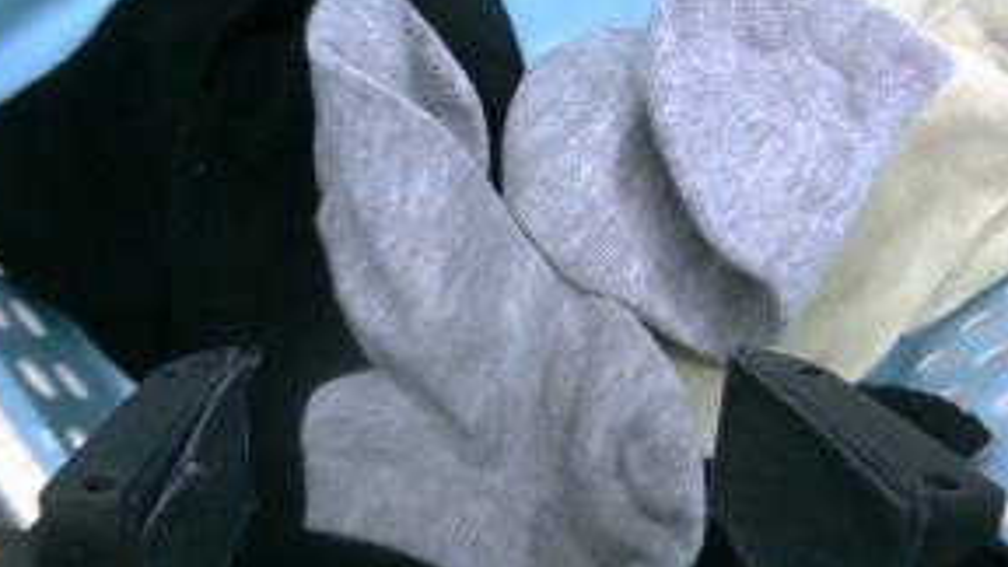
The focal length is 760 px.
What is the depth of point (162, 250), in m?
0.154
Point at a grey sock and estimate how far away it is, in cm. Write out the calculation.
Location: (768, 92)
Edge pixels: (566, 45), (849, 220)
Size in the image = √((849 - 566)² + (220 - 45)²) = 333 px
Real size ≈ 7.0 cm
Distance from the camera = focal length · real size / size in the image = 760 · 7.0 / 333 = 16.0 cm
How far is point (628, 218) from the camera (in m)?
0.153
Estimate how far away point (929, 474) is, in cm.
6.7
